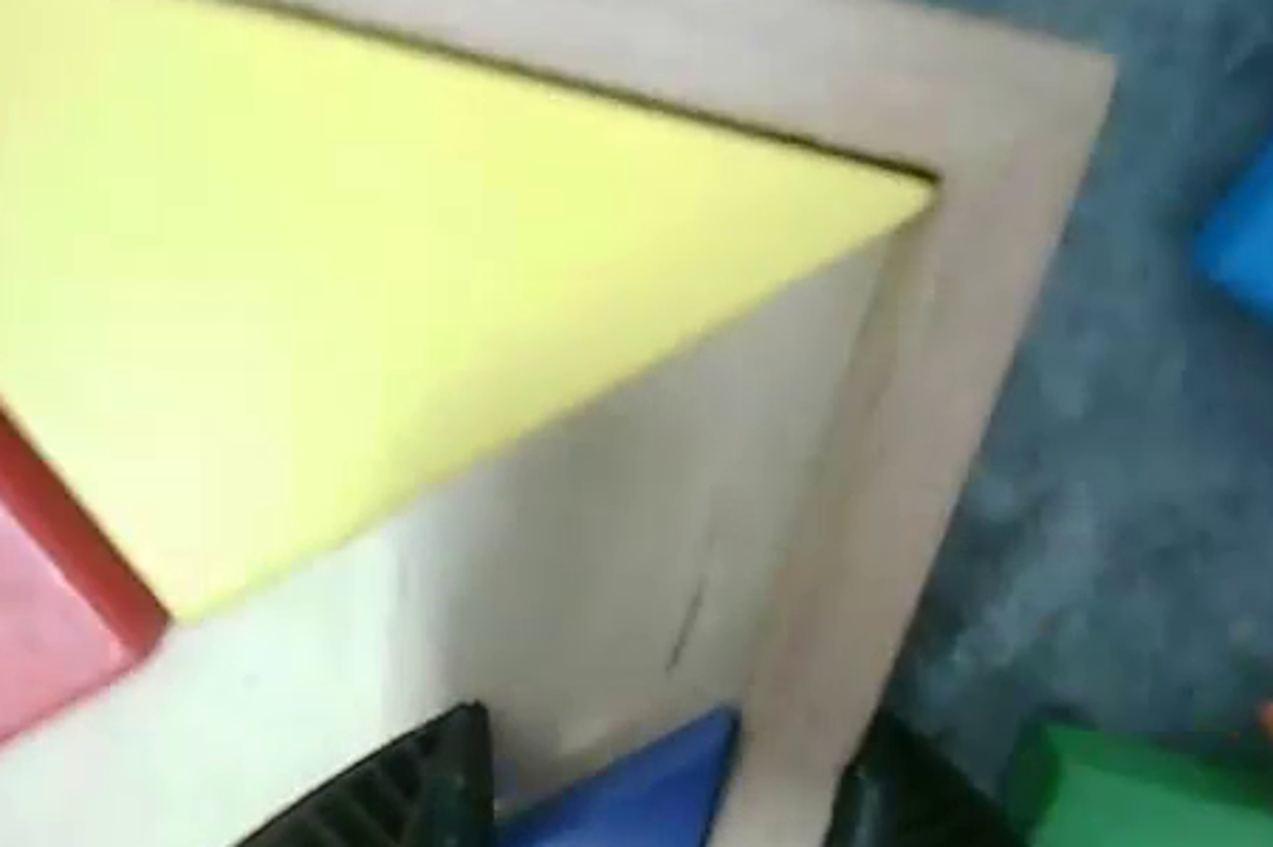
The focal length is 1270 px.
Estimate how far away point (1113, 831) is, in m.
0.113
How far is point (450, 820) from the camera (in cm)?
10.8
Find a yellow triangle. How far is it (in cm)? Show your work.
Location: (269, 266)
Edge pixels: (151, 583), (298, 17)
Size in pixels = sqrt((298 - 151)**2 + (583 - 17)**2) = 585 px
Actual size ~ 4.6 cm
Depth = focal length * actual size / size in pixels = 1270 * 4.6 / 585 = 10.0 cm
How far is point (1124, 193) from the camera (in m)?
0.101
